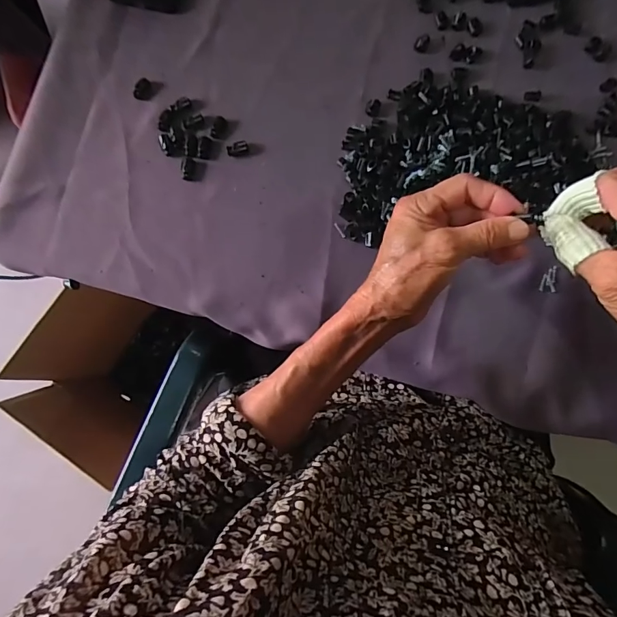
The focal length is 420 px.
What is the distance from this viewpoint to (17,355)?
2.006ft

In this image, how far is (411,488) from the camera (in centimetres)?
30.1

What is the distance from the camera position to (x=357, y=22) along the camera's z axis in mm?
425

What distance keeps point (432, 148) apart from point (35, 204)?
38.4cm

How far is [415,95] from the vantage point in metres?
0.406

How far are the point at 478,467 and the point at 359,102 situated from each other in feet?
1.149

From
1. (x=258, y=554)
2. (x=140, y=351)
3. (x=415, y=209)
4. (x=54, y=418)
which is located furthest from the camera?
(x=140, y=351)

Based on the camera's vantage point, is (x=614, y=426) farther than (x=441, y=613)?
Yes

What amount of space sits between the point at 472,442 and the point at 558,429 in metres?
0.092

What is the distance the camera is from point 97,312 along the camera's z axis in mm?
751

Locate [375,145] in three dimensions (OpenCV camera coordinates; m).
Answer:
(0.063, -0.154, 0.396)

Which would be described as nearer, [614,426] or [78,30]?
[614,426]

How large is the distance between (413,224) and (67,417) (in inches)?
28.34

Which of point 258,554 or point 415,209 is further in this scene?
point 415,209

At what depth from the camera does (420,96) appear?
0.405 metres

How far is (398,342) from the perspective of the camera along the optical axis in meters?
0.395

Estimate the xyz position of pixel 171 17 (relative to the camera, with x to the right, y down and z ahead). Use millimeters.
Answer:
(-140, -298, 432)

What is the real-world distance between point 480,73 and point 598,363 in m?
0.296

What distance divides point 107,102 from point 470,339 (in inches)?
16.82

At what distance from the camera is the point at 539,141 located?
1.249ft

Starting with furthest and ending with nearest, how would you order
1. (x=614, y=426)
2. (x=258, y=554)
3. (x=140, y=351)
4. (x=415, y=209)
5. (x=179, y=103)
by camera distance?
(x=140, y=351)
(x=179, y=103)
(x=614, y=426)
(x=415, y=209)
(x=258, y=554)

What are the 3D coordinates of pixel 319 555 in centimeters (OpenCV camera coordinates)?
(0.6, 13.0, 22.1)

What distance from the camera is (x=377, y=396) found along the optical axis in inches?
15.79
